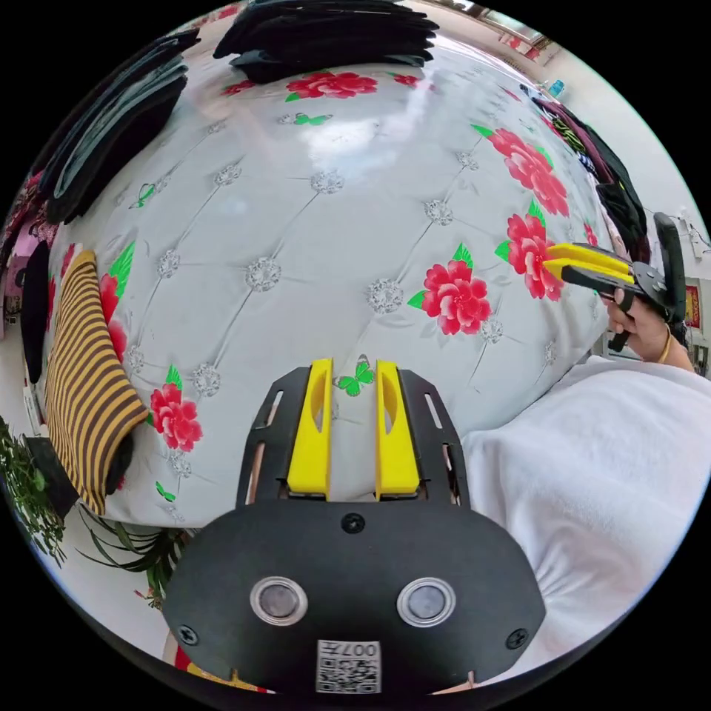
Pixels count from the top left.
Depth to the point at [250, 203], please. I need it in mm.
Its depth is about 166 mm.
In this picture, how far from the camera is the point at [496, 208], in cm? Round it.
Estimated at 19 cm.
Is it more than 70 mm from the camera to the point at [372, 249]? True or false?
True
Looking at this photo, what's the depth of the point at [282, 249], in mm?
Maybe 177 mm.
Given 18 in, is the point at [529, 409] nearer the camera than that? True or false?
True
